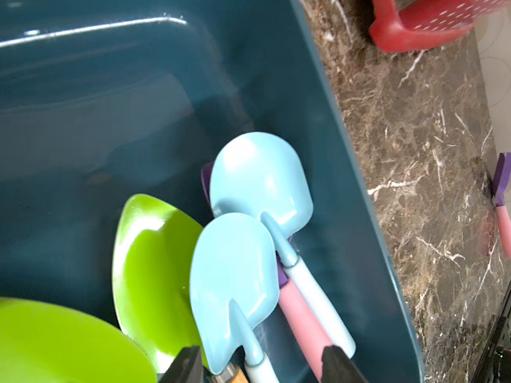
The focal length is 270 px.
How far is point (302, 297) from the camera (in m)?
0.211
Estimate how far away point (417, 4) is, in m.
0.260
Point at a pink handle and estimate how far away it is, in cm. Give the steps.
Position in the image: (312, 338)
Edge pixels: (294, 336), (319, 323)
Apparent size = sqrt((319 - 294)**2 + (336 - 323)**2) = 28 px
Physical size ~ 2.2 cm
Depth = focal length * physical size / apparent size = 270 * 2.2 / 28 = 21.2 cm
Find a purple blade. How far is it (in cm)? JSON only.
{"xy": [506, 158], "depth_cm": 52.2}
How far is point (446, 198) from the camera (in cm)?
42.1
